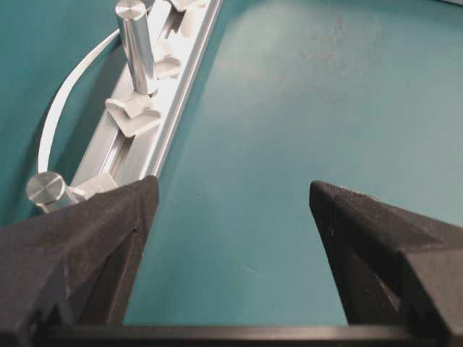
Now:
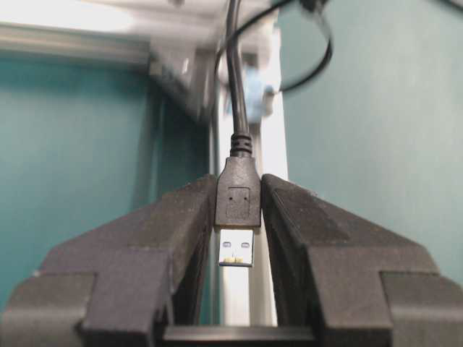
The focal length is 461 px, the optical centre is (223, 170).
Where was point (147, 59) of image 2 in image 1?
out of view
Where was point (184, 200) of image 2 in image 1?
on the gripper
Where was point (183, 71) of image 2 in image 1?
out of view
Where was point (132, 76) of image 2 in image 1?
out of view
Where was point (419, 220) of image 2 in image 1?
out of view
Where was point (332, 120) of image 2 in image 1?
out of view
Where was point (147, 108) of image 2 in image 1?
out of view
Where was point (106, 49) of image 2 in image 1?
out of view
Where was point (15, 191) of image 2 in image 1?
out of view
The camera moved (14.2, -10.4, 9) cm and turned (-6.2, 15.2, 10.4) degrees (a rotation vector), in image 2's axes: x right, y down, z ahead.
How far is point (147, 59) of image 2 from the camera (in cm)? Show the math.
Same point in image 1: out of view, so can't triangulate
Depth by eye ≈ 21.8 cm
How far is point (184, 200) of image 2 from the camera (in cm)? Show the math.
Same point in image 1: it moves with the camera, so can't triangulate
Depth by eye ≈ 11.3 cm
